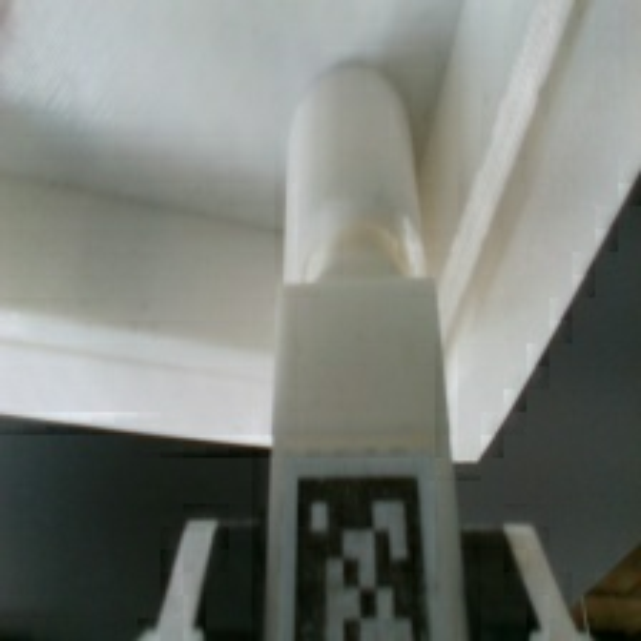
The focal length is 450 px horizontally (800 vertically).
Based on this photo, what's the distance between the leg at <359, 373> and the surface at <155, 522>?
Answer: 18.9 cm or so.
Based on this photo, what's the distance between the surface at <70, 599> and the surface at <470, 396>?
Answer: 26.6 cm or so.
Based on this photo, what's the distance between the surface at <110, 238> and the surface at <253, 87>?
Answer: 4.5 cm or so.
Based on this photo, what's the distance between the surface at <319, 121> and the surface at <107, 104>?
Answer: 5.4 cm or so.
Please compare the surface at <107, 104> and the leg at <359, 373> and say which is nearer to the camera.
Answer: The nearer one is the leg at <359, 373>.
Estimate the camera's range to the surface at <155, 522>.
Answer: Maybe 23.0 cm.
